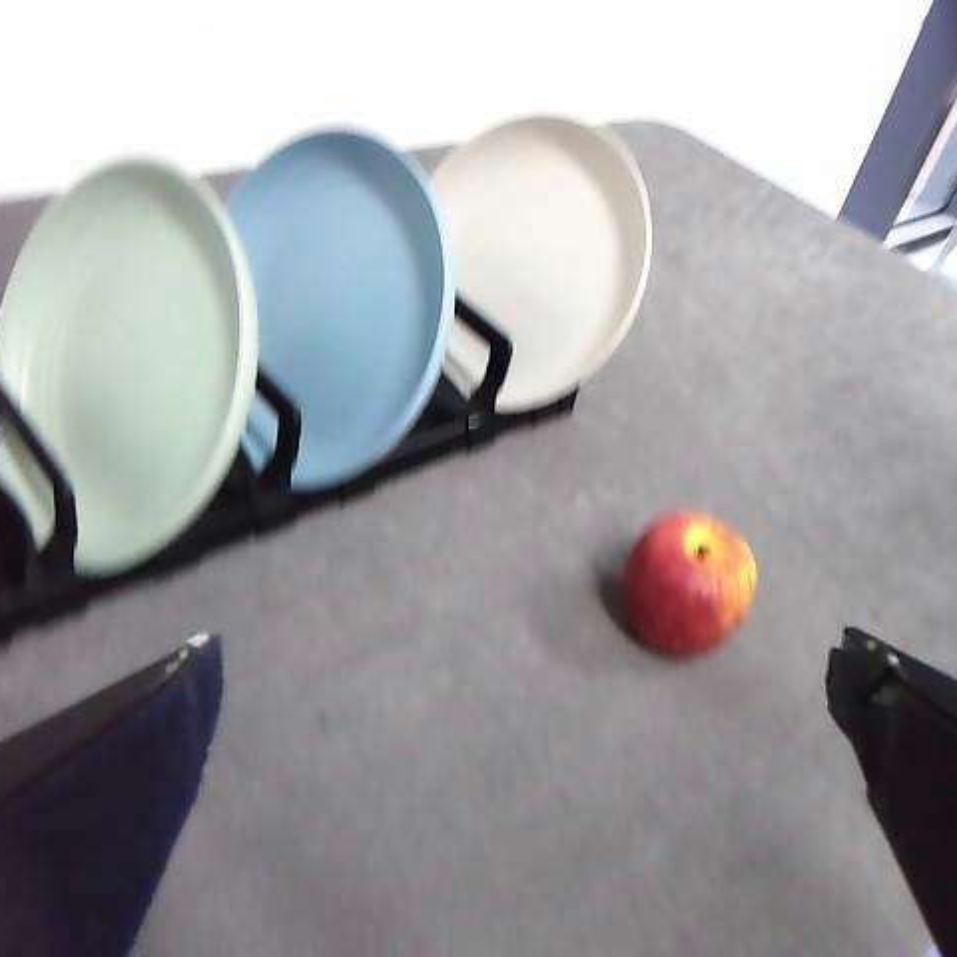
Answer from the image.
For the apple versus the blue plate located at 337,218 in the camera frame, the vertical direction is down.
In the image, the apple is, relative to the rack located at 8,583, on the right.
Left/right direction to push the rack located at 8,583 to the blue plate located at 337,218: right.
The answer for where the rack located at 8,583 is vertically in the image relative to the blue plate located at 337,218 is down.
